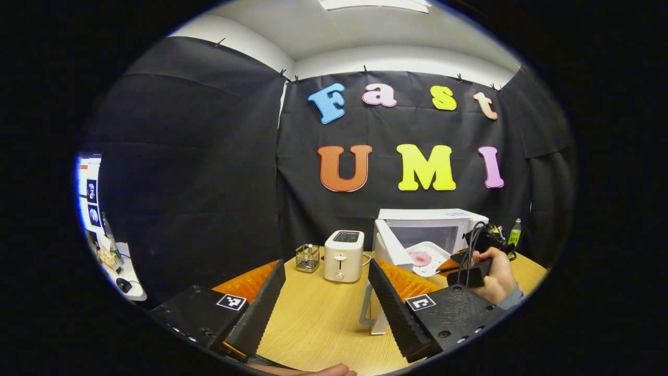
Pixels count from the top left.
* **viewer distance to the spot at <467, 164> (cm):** 73
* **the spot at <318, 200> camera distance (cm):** 93
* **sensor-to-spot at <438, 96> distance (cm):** 78
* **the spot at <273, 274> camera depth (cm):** 11
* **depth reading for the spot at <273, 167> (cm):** 93
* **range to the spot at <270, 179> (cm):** 90
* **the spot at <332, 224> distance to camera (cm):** 91
